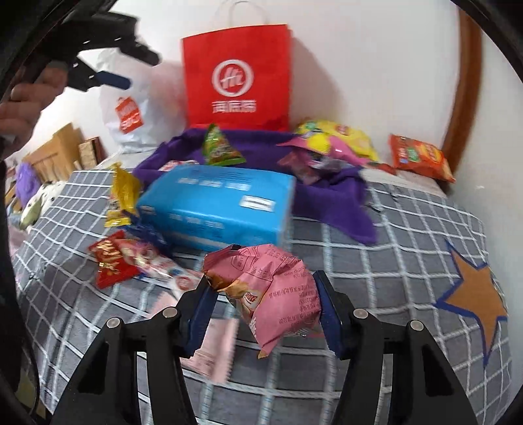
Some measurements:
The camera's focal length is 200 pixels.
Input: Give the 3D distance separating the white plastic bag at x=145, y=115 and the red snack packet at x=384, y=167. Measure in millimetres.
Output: 558 mm.
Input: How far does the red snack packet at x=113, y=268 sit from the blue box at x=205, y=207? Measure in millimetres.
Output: 124 mm.
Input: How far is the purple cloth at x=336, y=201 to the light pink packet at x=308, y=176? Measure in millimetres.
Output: 88 mm.
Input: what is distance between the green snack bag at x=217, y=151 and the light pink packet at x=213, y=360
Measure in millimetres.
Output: 302 mm.
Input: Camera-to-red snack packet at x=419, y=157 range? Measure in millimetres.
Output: 357 mm.
